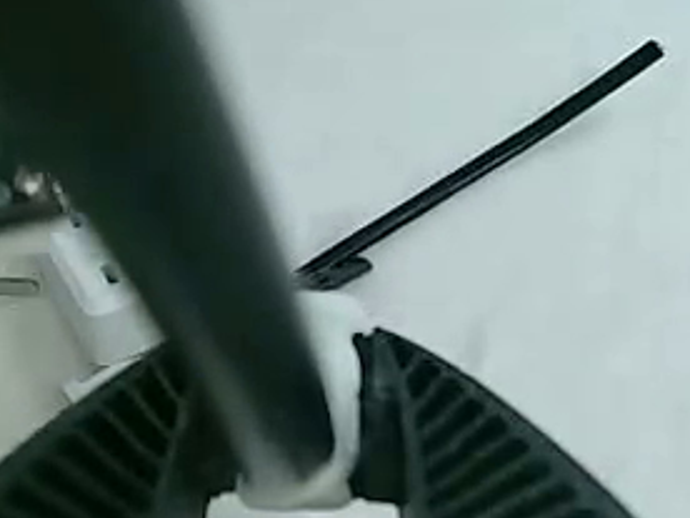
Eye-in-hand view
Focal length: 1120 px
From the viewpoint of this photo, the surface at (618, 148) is 27.7 centimeters away.
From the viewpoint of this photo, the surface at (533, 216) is 27.0 centimeters away.
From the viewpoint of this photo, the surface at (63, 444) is 10.7 centimeters away.
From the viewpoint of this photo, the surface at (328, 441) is 12.1 centimeters away.
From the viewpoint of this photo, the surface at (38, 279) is 27.8 centimeters away.
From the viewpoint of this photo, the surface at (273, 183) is 28.6 centimeters away.
